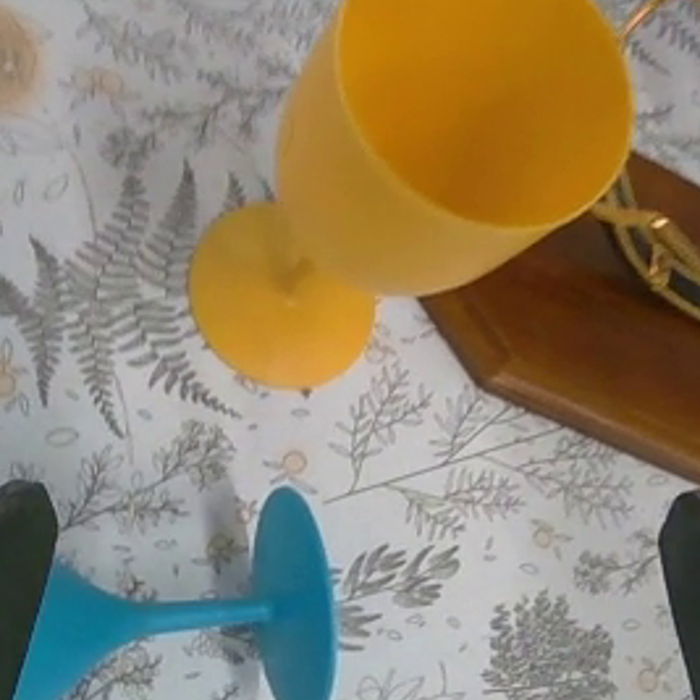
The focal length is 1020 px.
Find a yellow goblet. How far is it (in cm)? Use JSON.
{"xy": [460, 100], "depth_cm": 29.5}
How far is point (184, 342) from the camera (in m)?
0.372
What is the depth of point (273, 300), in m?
0.387
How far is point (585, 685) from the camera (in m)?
0.399
